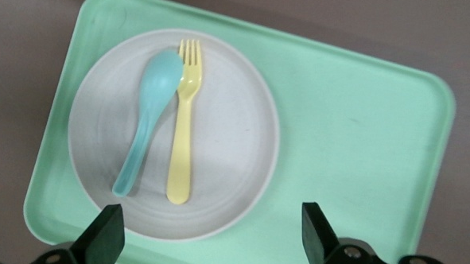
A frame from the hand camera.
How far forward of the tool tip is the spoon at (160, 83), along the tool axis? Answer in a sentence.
Measured along the approach axis, the fingertips are short of the spoon at (160, 83) by 12.5 centimeters.
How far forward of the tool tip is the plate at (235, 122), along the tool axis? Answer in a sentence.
Measured along the approach axis, the fingertips are short of the plate at (235, 122) by 14.0 centimeters.
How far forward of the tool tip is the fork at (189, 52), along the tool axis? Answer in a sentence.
Measured along the approach axis, the fingertips are short of the fork at (189, 52) by 14.3 centimeters.
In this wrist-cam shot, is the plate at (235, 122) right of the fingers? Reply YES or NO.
YES
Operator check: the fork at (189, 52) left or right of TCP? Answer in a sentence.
To center on the fork at (189, 52), the arm must translate left.
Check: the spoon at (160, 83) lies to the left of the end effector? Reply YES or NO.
YES
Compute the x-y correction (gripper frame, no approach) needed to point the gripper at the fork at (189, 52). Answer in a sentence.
It's 3.0 centimeters left and 8.7 centimeters up in the gripper's frame.
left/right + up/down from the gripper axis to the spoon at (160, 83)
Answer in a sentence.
It's 5.5 centimeters left and 5.8 centimeters up in the gripper's frame.
